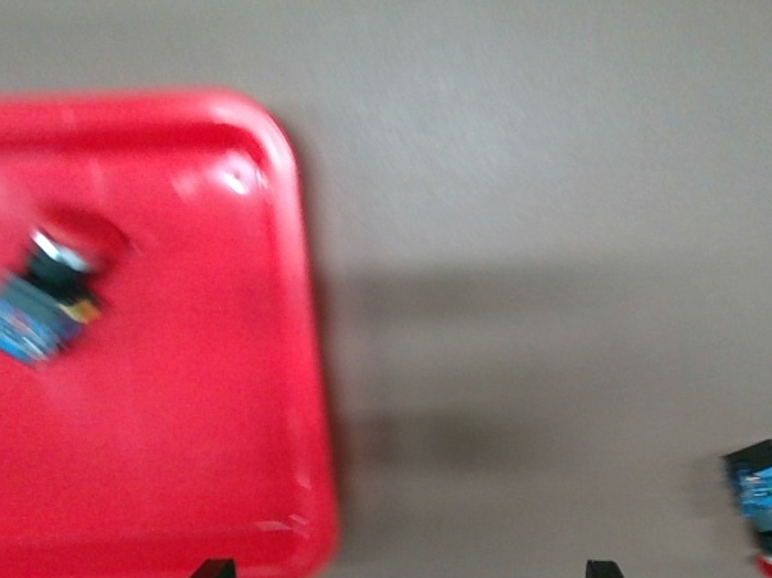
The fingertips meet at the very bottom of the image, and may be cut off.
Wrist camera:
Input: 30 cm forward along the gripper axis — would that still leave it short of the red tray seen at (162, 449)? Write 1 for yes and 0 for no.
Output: 0
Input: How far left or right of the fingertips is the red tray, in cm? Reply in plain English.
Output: Centering the tool tip on the red tray calls for a sideways translation of 15.7 cm to the left.
